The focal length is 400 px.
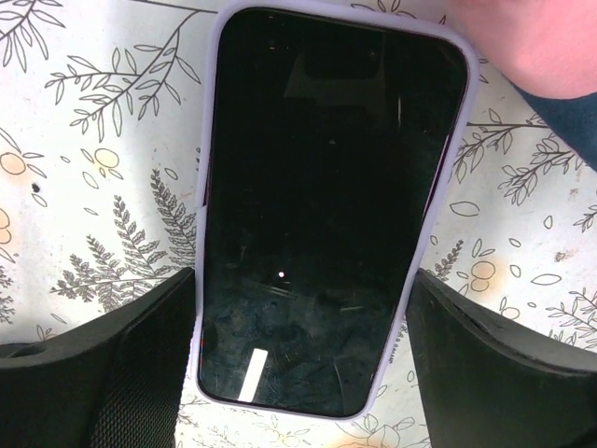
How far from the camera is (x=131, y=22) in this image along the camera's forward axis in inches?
4.70

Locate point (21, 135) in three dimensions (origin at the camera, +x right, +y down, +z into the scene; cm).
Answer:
(-9.3, -3.0, 13.5)

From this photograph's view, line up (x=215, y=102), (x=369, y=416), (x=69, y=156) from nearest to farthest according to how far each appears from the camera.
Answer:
(x=215, y=102)
(x=69, y=156)
(x=369, y=416)

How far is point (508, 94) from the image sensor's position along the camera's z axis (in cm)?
12.3

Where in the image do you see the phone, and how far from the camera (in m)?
[330,205], 0.128 m

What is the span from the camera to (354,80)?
0.112m

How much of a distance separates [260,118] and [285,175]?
0.061 ft

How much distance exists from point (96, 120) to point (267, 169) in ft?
0.195

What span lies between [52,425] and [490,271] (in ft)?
0.460

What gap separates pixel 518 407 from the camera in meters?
0.070

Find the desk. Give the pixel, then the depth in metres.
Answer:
(46, 140), 0.136 metres

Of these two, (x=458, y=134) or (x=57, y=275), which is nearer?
(x=458, y=134)

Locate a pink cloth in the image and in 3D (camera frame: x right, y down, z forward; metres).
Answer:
[596, 65], at (0.063, -0.034, 0.084)

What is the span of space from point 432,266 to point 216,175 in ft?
0.277

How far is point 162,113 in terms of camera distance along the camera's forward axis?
13.0cm

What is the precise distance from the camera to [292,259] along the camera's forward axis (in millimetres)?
136

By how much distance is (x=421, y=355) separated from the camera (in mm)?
130

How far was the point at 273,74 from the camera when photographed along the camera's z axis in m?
0.112

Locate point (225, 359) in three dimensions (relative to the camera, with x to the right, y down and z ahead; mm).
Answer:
(-28, 53, 156)

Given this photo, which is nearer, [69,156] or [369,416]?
[69,156]
